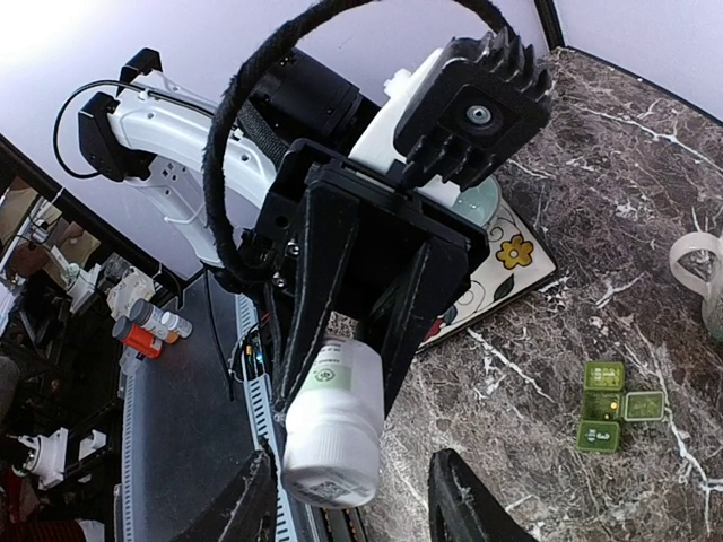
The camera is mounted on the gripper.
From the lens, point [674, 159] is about 385mm away.
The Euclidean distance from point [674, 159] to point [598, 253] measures 199mm.
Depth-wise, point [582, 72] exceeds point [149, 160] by 196mm.
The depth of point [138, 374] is 751mm.
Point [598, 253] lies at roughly 394mm from the camera.
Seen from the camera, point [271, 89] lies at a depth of 207mm.
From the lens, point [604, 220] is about 409mm away.
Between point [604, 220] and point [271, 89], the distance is 417mm.
